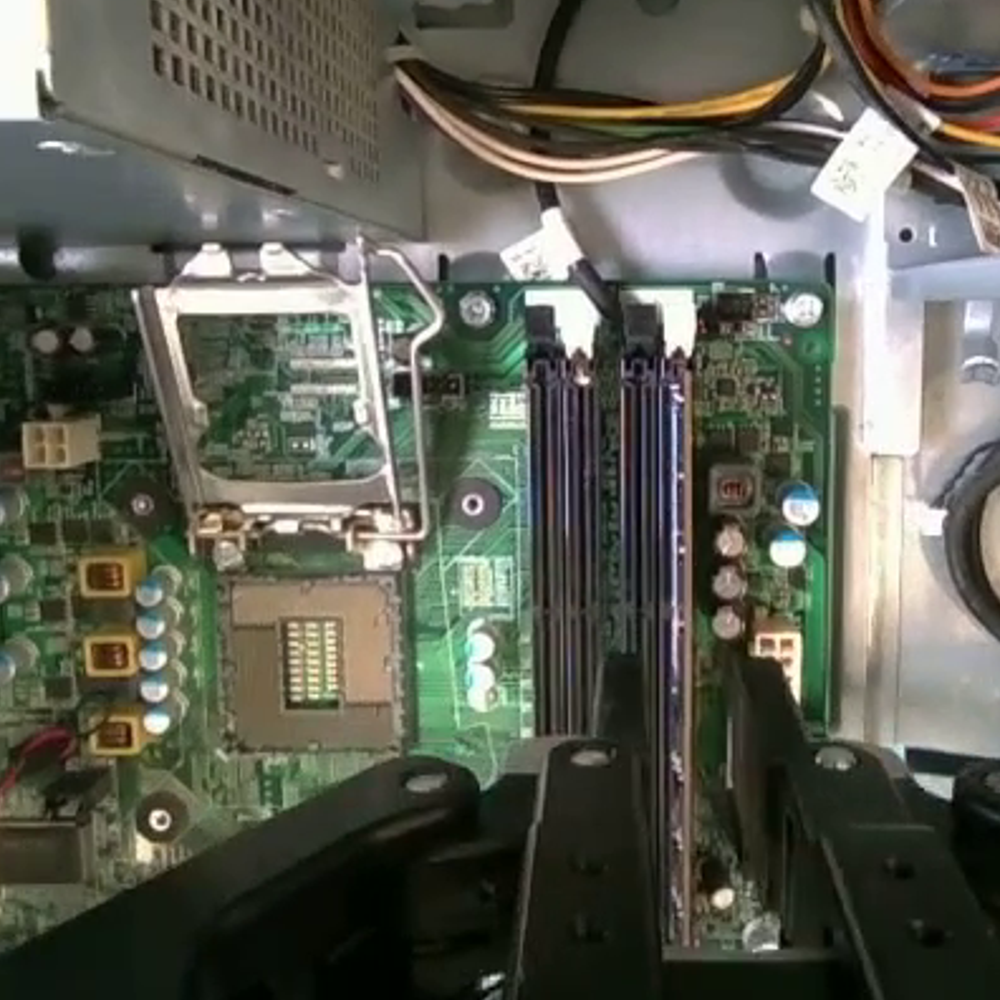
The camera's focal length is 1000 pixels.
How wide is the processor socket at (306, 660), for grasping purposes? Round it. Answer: 0.04 m, roughly.
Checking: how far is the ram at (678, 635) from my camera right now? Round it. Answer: Somewhere near 0.21 m.
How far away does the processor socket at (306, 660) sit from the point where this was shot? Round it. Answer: Approximately 0.23 m.
